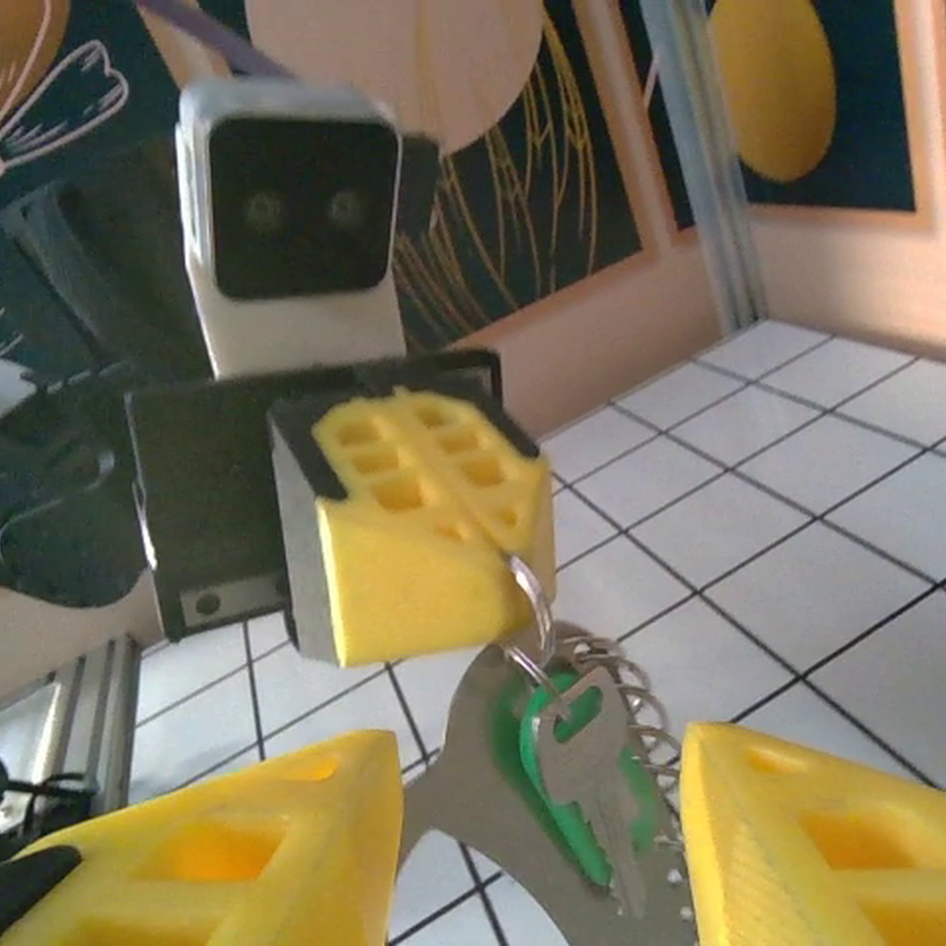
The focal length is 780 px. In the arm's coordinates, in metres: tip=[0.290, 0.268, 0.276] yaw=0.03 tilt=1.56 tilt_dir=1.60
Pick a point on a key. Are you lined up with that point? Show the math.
Key: at (578, 759)
Spot straight below the gripper: below the picture
Gap right in the picture: about -0.005 m
Gap up in the picture: about 0.040 m
Picture right, in the arm's axes = (cos(yaw), sin(yaw)) = (cos(0.03), sin(0.03)) = (1.000, 0.030)
Picture up, in the arm's axes = (-sin(yaw), cos(yaw)) = (-0.030, 1.000)
Move = gap right * picture right + gap up * picture up = -0.005 * (1.000, 0.030) + 0.040 * (-0.030, 1.000) = (-0.006, 0.040) m
New position = tip + move = (0.290, 0.268) + (-0.006, 0.040) = (0.284, 0.308) m
Length of the move = sqrt((-0.006)^2 + 0.040^2) = 0.040 m
Lined up (within 0.02 m)? 0.040 >= 0.02, so no
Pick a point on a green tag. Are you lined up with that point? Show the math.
Green tag: at (570, 822)
Spot straight below the gripper: below the picture
Gap right in the picture: about -0.011 m
Gap up in the picture: about 0.036 m
Picture right, in the arm's axes = (cos(yaw), sin(yaw)) = (cos(0.03), sin(0.03)) = (1.000, 0.030)
Picture up, in the arm's axes = (-sin(yaw), cos(yaw)) = (-0.030, 1.000)
Move = gap right * picture right + gap up * picture up = -0.011 * (1.000, 0.030) + 0.036 * (-0.030, 1.000) = (-0.012, 0.036) m
New position = tip + move = (0.290, 0.268) + (-0.012, 0.036) = (0.278, 0.304) m
Length of the move = sqrt((-0.012)^2 + 0.036^2) = 0.038 m
Lined up (within 0.02 m)? 0.038 >= 0.02, so no
